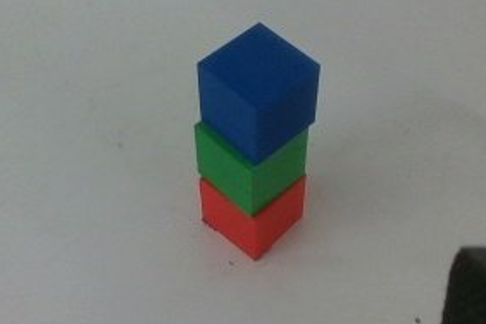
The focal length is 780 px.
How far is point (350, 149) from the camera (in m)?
0.580
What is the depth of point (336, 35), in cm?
65.4
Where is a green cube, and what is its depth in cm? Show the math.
Position in the image: (252, 183)
Opposite edges: (199, 167), (302, 174)
Size in pixels = √((302 - 199)² + (174 - 167)²) = 103 px
Actual size ≈ 6.6 cm
Depth = focal length × actual size / size in pixels = 780 × 6.6 / 103 = 50.0 cm
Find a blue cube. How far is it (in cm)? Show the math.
Position in the image: (259, 76)
Opposite edges: (214, 52), (302, 129)
Size in pixels = √((302 - 214)² + (129 - 52)²) = 117 px
Actual size ≈ 6.9 cm
Depth = focal length × actual size / size in pixels = 780 × 6.9 / 117 = 46.0 cm
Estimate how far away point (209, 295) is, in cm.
51.3
